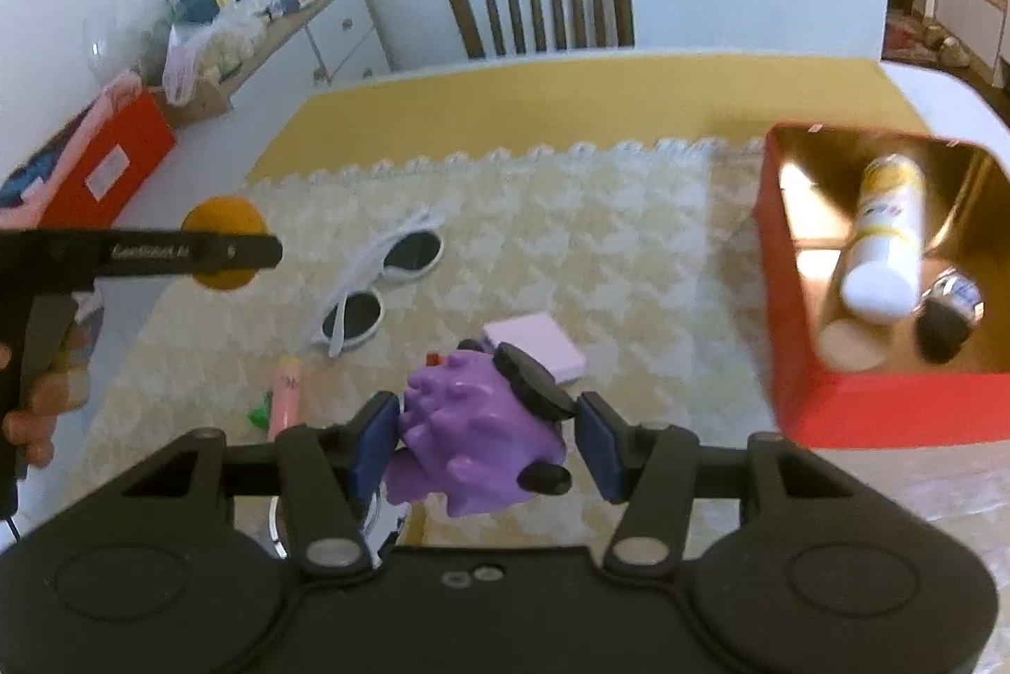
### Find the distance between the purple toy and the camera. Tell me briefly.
About 12.8 cm from the camera.

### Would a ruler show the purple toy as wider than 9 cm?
No

